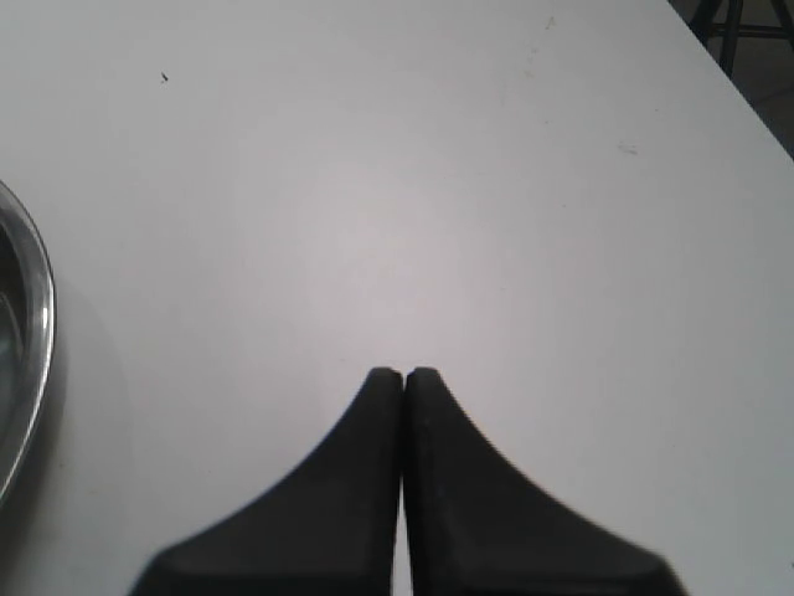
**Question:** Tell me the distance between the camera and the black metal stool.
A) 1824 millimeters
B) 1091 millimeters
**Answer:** B

